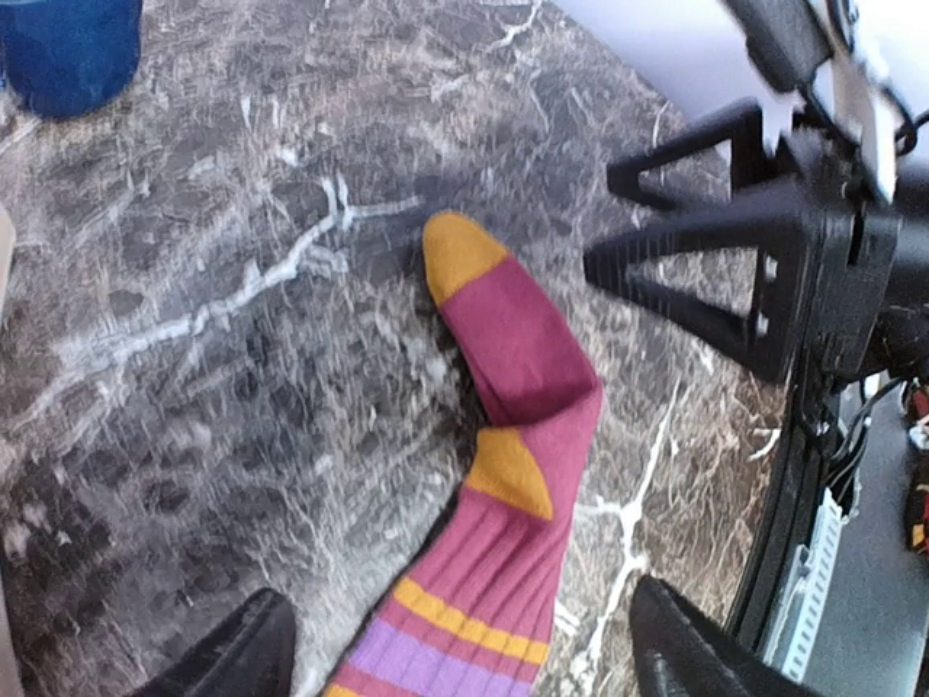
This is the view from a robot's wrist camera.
**If the sock at 462,625 started tipping sideways toward the dark blue mug at 73,51, which side of the sock at 462,625, right or left as the camera sees it, would need a brace?
A) right
B) left**
B

**If the sock at 462,625 is handed over to where the dark blue mug at 73,51 sits, which way does it travel in the image, left or right?
A) right
B) left**
B

**Treated as a south-up map, would the dark blue mug at 73,51 lie to the north of the sock at 462,625?
A) yes
B) no**
B

**If a loop walks image rows from top to bottom, which of the dark blue mug at 73,51 or the sock at 462,625 does it hit last?
A) the dark blue mug
B) the sock**
B

